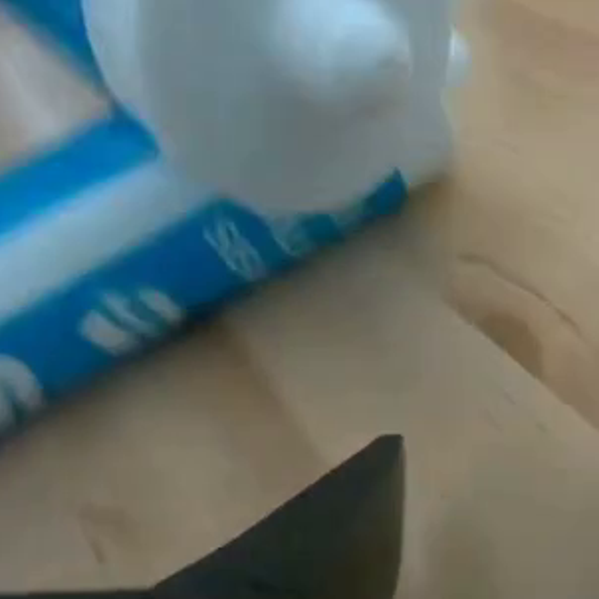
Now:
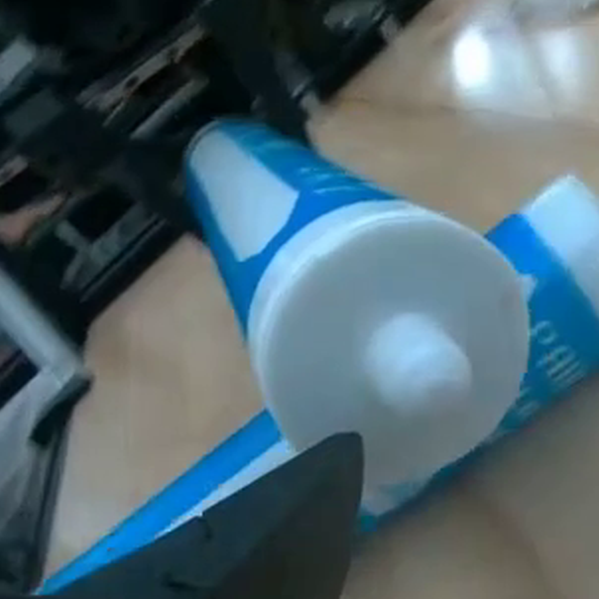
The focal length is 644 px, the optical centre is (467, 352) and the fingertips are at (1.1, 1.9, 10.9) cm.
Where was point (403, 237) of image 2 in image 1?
out of view
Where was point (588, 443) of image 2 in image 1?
[356, 291]
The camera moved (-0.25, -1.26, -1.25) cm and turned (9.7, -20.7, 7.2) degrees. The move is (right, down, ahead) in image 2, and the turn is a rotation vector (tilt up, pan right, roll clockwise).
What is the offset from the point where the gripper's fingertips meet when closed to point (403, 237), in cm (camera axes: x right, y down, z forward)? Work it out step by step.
Same point in image 1: out of view, so can't triangulate
Estimated depth ≈ 10.4 cm
Right of the camera = (x - centre x) × depth / focal length = (403 - 467) × 10.4 / 644 = -1.0 cm
Down from the camera = (y - centre y) × depth / focal length = (237 - 352) × 10.4 / 644 = -1.9 cm
Offset = (right, down, depth) - fingertips = (-1.0, -1.9, 10.4) - (1.1, 1.9, 10.9) = (-2.1, -3.8, -0.5) cm
If I closed now, would that point be between the fingertips? no
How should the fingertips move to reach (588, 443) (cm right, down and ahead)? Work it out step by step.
Same point in image 1: (356, 291)
Lens distortion: small
Corrected for the turn = (356, 291) rotated by (-9.7, 20.7, -7.2) degrees = (591, 401)
Shift in y = 401 - 443 = -42 px
Pixels from centre = 401 - 352 = 49 px
Depth = (focal length × move down - pixels from centre × move ahead) / shift = (644 × (-1.26) - 49 × (-1.25)) / (-42) = (-811.44 - (-61.25)) / (-42) = -750.19 / (-42) = 17.9 cm
Right of the camera = (x - centre x) × depth / focal length = (588 - 467) × 17.9 / 644 = 3.4 cm
Down from the camera = (y - centre y) × depth / focal length = (443 - 352) × 17.9 / 644 = 2.5 cm
Offset = (right, down, depth) - fingertips = (3.4, 2.5, 17.9) - (1.1, 1.9, 10.9) = (2.3, 0.6, 7.0) cm
If I closed now, would that point be between the fingertips? no
